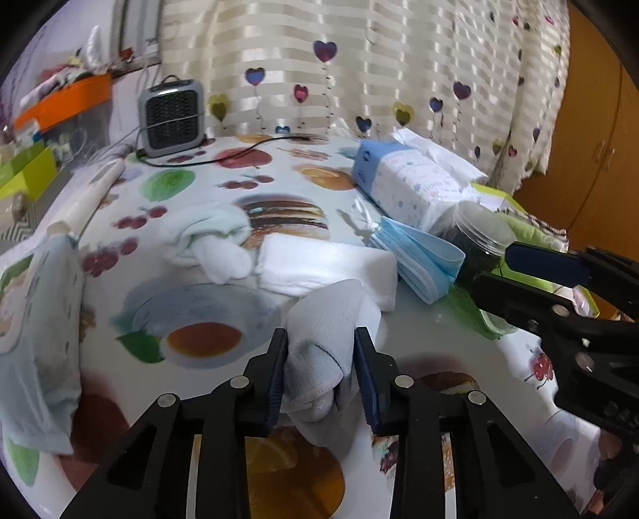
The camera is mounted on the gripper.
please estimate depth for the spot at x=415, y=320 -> 17.5 cm.
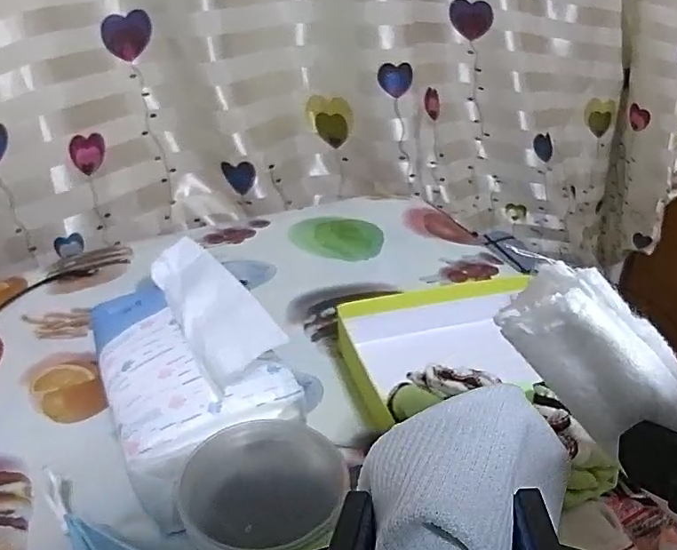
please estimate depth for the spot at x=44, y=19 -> 50.8 cm.
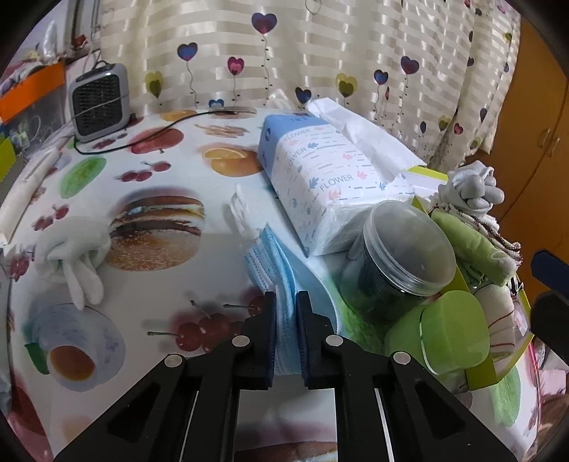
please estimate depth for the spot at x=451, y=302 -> 9.0 cm.
